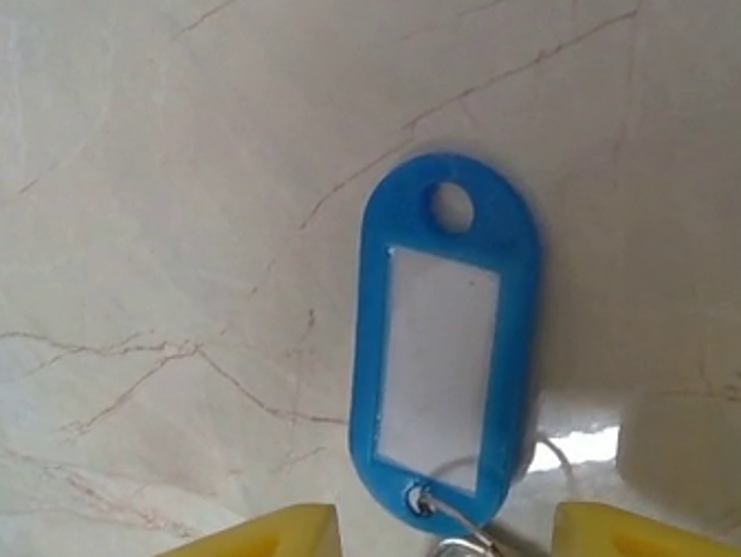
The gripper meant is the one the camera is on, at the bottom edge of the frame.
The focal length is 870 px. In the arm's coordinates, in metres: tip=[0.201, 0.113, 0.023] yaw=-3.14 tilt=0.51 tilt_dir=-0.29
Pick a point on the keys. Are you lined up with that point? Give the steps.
Keys: pixel (445, 346)
Going straight down, the gripper lands at: (495, 480)
Error right in the image: about -0.007 m
Error up in the image: about 0.016 m
Image right, in the arm's axes = (cos(yaw), sin(yaw)) = (cos(-3.14), sin(-3.14)) = (-1.000, -0.002)
Image up, in the arm's axes = (-sin(yaw), cos(yaw)) = (0.002, -1.000)
Move = error right * image right + error up * image up = -0.007 * (-1.000, -0.002) + 0.016 * (0.002, -1.000) = (0.007, -0.016) m
Goal = tip + move = (0.201, 0.113) + (0.007, -0.016) = (0.208, 0.097) m
Distance to move = sqrt(0.007^2 + (-0.016)^2) = 0.017 m
Lined up (within 0.02 m)? 0.017 < 0.02, so yes
